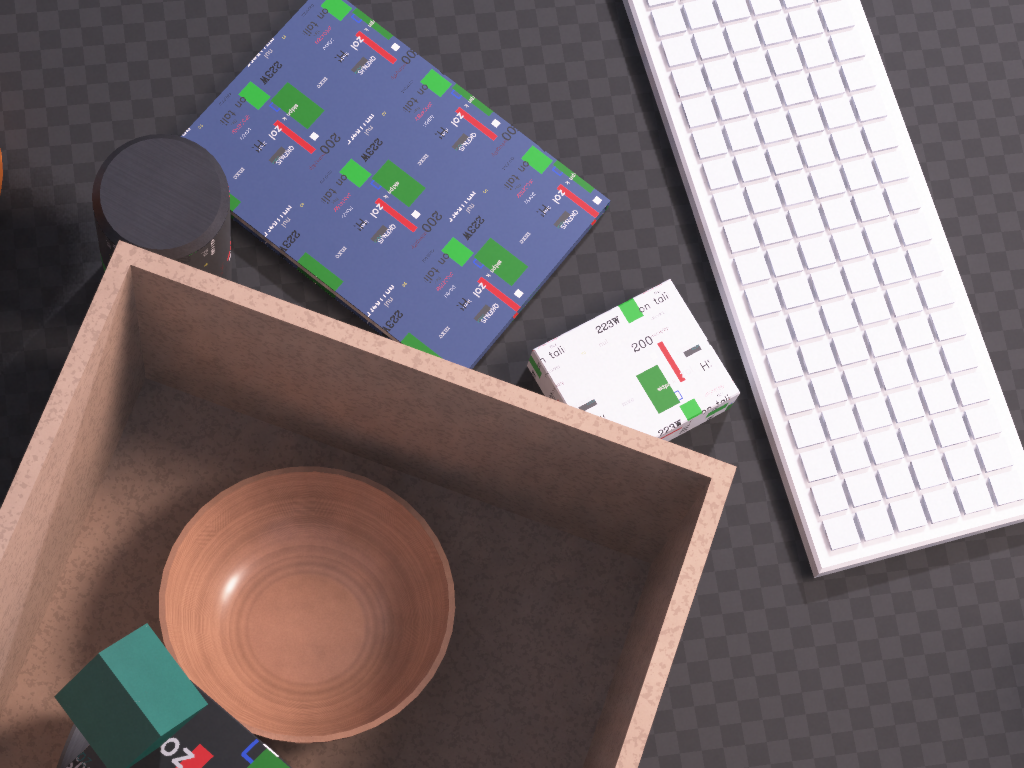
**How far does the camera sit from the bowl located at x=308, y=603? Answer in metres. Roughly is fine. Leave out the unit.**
1.2

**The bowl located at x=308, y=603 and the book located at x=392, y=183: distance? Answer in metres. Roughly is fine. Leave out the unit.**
0.2

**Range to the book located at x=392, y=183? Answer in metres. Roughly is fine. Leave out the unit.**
1.3

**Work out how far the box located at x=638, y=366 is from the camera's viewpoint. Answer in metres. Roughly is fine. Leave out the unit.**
1.2

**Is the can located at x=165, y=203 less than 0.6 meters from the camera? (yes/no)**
No

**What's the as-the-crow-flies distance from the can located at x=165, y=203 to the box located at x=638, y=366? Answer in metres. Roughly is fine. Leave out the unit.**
0.3

